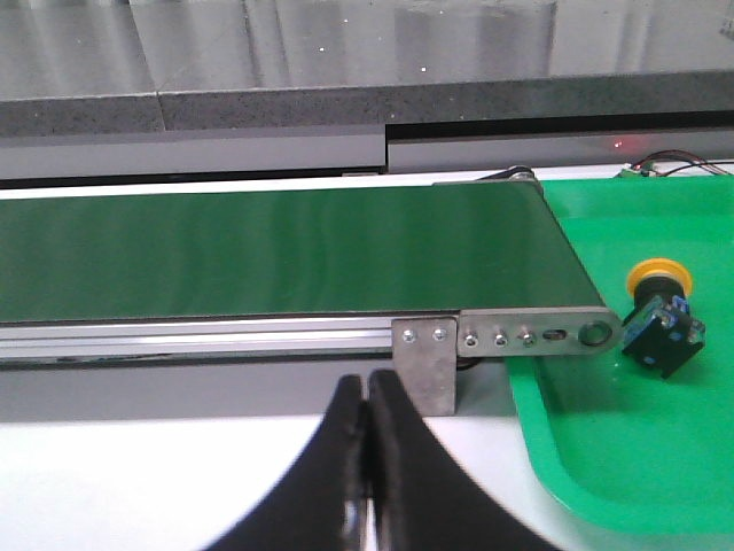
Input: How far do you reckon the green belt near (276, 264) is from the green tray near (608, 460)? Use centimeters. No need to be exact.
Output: 21 cm
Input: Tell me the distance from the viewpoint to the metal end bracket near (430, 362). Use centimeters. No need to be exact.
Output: 30 cm
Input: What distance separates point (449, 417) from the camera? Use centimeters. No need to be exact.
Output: 32 cm
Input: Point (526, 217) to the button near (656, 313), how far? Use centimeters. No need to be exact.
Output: 10 cm
